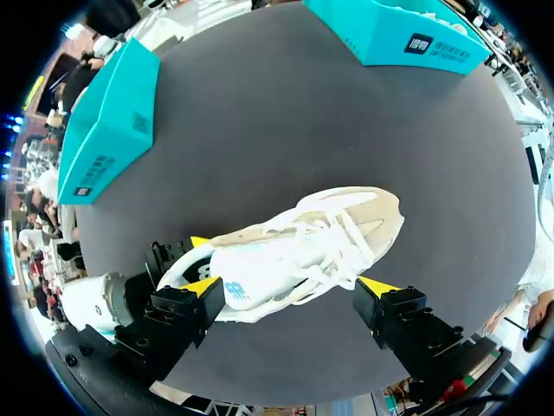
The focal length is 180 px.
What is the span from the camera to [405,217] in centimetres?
22.1

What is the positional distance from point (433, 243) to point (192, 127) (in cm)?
43.1

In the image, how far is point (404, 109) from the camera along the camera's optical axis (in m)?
0.216

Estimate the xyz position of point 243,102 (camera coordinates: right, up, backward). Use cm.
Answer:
(-7.2, 17.3, -24.2)

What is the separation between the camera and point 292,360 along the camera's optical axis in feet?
0.791

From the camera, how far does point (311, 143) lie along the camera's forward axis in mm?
233

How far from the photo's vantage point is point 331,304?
0.234 meters

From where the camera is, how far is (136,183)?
0.267m

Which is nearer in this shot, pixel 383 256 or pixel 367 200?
pixel 367 200

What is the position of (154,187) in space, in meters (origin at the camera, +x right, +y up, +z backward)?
(-0.244, 0.046, -0.261)

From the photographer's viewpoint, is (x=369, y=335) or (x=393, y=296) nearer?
(x=393, y=296)

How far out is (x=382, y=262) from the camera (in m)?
0.226

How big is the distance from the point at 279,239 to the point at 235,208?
11.8 centimetres

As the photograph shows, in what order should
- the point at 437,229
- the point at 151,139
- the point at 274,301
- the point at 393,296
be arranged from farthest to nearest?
the point at 151,139, the point at 437,229, the point at 274,301, the point at 393,296

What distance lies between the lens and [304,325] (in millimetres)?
238

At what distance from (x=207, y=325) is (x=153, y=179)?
0.299 m

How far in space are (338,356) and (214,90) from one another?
19.98 inches
